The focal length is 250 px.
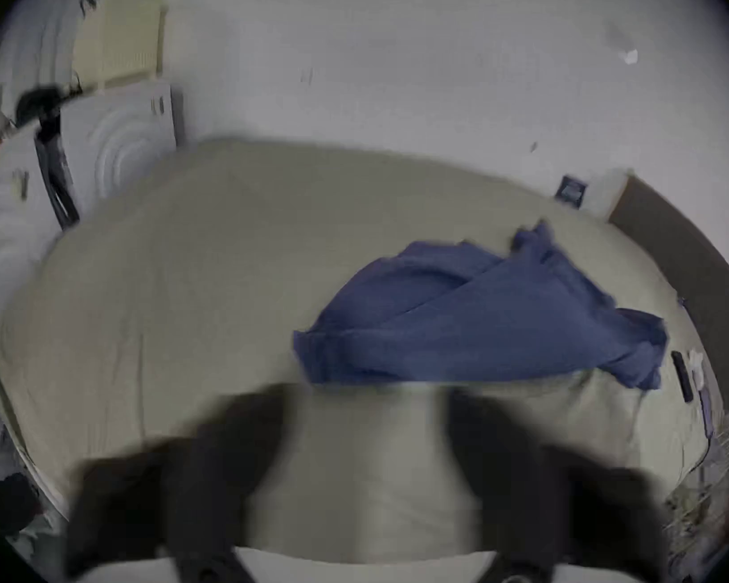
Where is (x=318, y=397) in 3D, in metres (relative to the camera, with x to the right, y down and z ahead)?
(-0.043, 0.100, 0.222)

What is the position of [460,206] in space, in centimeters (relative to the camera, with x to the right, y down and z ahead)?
(23.1, -20.5, 56.0)

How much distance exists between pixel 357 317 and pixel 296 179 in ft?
1.42

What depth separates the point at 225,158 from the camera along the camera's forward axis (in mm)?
633

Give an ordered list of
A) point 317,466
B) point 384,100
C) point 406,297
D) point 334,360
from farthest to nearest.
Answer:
point 384,100, point 406,297, point 334,360, point 317,466

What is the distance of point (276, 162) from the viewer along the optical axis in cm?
62.8

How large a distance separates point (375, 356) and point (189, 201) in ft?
1.63

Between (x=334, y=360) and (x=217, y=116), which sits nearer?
(x=334, y=360)

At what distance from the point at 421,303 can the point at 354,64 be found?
934 millimetres

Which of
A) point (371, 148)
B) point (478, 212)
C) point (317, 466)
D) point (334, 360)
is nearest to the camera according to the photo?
point (317, 466)

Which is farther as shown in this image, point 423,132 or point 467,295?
point 423,132

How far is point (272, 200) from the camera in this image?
460 millimetres

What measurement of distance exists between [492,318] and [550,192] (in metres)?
1.10

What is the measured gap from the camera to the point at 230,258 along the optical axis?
0.33 meters

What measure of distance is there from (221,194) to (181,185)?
0.542 feet

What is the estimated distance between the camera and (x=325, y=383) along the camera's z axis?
0.760 ft

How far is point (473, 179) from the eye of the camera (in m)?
0.77

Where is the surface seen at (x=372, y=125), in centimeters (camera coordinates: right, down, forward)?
(3.0, -64.5, 84.7)

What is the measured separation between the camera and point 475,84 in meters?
0.68

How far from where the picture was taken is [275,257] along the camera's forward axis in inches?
13.45

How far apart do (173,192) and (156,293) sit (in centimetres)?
35.0

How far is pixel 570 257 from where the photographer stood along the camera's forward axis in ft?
1.58

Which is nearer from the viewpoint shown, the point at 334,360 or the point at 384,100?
the point at 334,360
